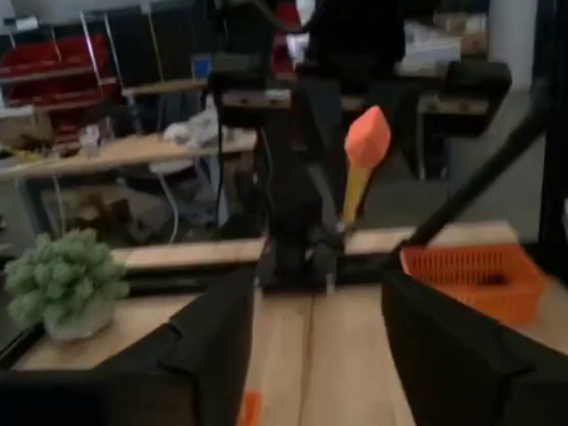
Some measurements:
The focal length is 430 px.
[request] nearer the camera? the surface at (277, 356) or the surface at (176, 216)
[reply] The surface at (277, 356).
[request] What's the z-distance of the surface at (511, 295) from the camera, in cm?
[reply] About 49.7cm.
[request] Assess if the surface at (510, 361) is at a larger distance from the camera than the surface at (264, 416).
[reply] No.
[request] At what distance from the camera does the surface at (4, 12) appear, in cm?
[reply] About 444.8cm.
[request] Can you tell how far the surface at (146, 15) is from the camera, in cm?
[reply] About 445.1cm.
